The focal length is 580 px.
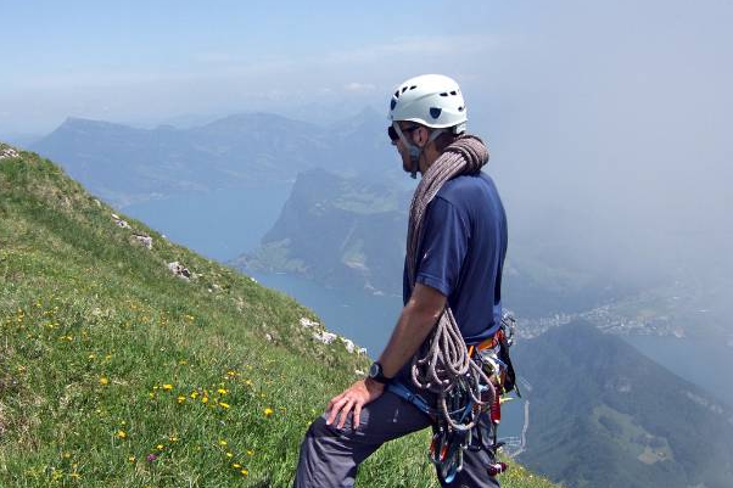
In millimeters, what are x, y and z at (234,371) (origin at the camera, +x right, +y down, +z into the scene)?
(-1783, 1728, 7676)

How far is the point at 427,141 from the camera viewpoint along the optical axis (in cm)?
448

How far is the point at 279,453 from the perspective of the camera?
6046mm

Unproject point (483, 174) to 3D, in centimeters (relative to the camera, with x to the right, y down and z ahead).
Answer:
(81, -48, 410)

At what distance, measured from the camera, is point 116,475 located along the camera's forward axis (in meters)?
4.99

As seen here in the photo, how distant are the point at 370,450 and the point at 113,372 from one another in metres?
4.00

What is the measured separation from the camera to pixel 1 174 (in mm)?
22997

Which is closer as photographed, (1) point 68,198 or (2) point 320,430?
(2) point 320,430

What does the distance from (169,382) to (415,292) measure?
13.2ft

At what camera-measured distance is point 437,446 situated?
4.31 metres

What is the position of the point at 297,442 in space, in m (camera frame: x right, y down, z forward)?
(-0.77, 2.21, 6.36)

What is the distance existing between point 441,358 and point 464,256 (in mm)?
741

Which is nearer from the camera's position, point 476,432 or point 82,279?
point 476,432

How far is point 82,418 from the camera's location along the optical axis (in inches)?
227

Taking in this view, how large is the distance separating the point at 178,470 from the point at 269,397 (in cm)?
212

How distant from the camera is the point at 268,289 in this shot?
24.4 m

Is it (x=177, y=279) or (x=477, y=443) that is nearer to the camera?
(x=477, y=443)

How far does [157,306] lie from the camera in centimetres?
1484

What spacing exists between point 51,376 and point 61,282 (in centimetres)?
606

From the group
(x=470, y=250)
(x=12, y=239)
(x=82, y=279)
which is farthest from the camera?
(x=12, y=239)

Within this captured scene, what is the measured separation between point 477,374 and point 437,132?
1.82 metres

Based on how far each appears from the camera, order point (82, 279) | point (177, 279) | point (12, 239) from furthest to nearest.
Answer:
point (177, 279), point (12, 239), point (82, 279)

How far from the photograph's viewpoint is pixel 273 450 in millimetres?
6015
